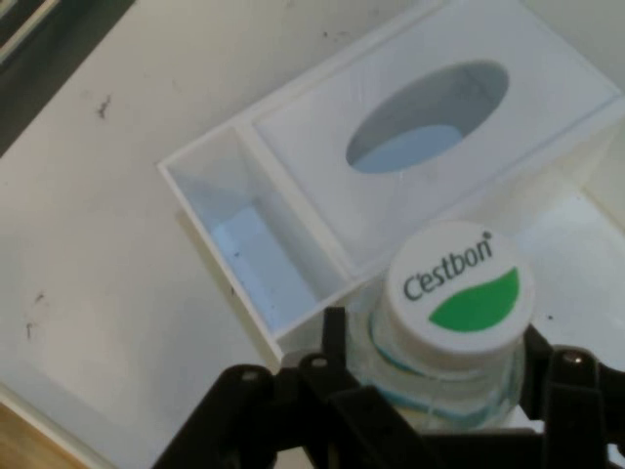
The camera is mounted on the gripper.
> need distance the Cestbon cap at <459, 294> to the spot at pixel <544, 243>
They're about 21.1 centimetres apart.
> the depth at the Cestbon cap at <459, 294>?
I'd say 13.8 centimetres.
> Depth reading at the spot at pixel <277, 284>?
Roughly 33.6 centimetres from the viewpoint.
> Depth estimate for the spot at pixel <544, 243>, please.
Around 32.7 centimetres.
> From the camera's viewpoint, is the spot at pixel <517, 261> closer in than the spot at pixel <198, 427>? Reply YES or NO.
NO.
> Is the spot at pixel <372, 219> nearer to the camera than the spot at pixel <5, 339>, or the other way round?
The spot at pixel <372, 219> is closer.
